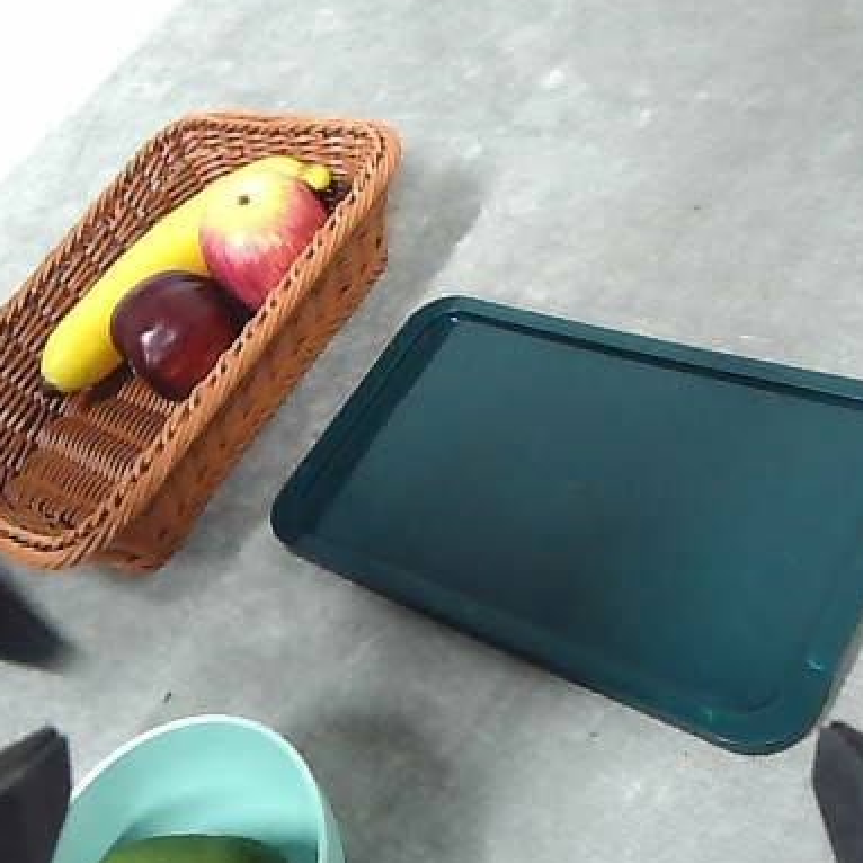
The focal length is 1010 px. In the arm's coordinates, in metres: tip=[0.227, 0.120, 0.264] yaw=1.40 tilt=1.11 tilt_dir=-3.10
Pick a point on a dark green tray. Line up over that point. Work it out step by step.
Dark green tray: at (625, 503)
Where the gripper would land: below the image
Offset right in the image ≈ -0.008 m
Offset up in the image ≈ 0.218 m
Image right, in the arm's axes = (cos(yaw), sin(yaw)) = (cos(1.40), sin(1.40)) = (0.170, 0.985)
Image up, in the arm's axes = (-sin(yaw), cos(yaw)) = (-0.985, 0.170)
Move = offset right * image right + offset up * image up = -0.008 * (0.170, 0.985) + 0.218 * (-0.985, 0.170) = (-0.216, 0.029) m
Target = tip + move = (0.227, 0.120) + (-0.216, 0.029) = (0.011, 0.149) m
Length of the move = sqrt((-0.216)^2 + 0.029^2) = 0.218 m
Lined up before moving (within 0.02 m)? 0.218 >= 0.02, so no
